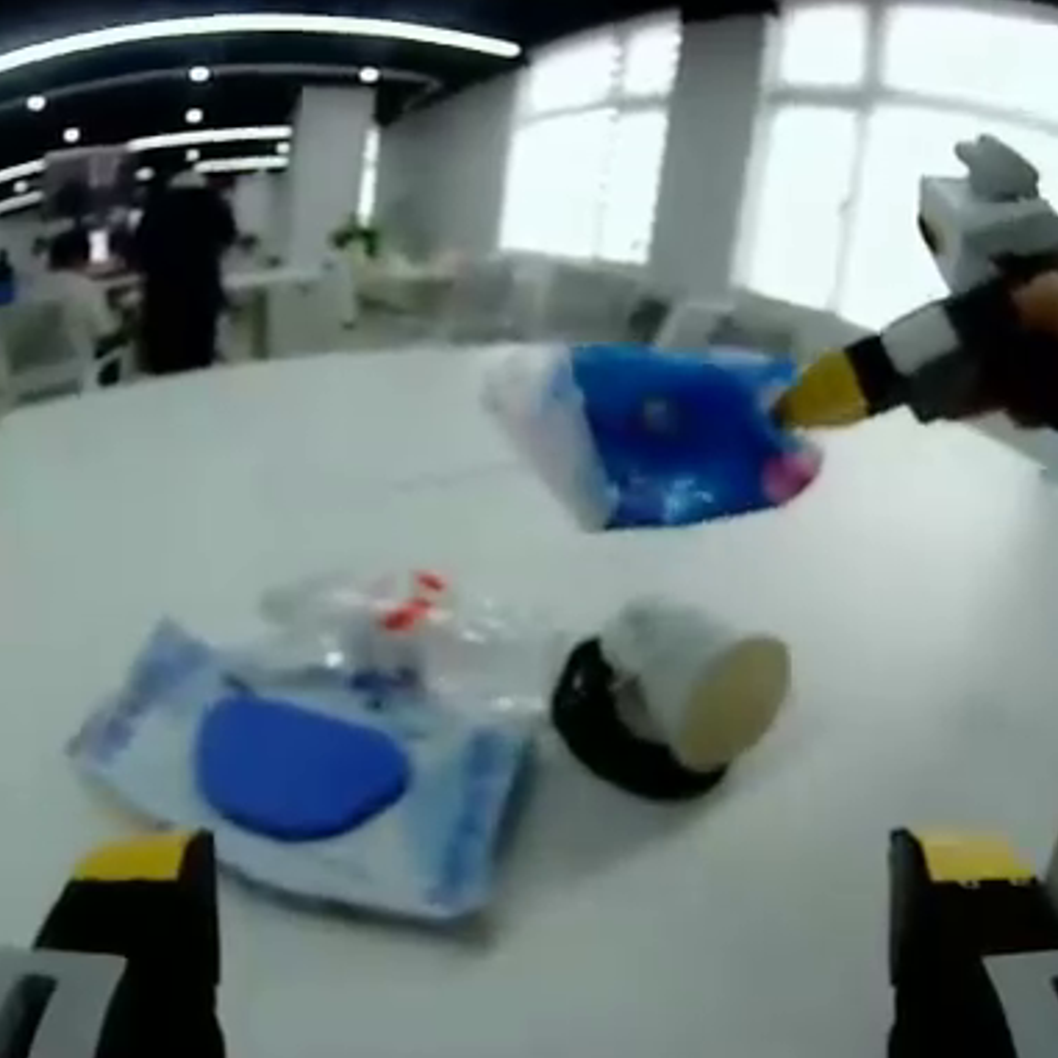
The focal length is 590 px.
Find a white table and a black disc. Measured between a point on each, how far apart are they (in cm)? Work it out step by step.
White table: at (884, 687), depth ≈ 35.4 cm
Black disc: at (615, 737), depth ≈ 27.7 cm
Gap across the image ≈ 19.8 cm
Depth gap = 35.4 - 27.7 = 7.7 cm
Total distance = sqrt(gap across the image^2 + depth gap^2) = sqrt(19.8^2 + 7.7^2) = 21.2 cm
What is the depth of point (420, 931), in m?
0.195
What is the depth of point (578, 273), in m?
2.281
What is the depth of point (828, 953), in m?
0.195
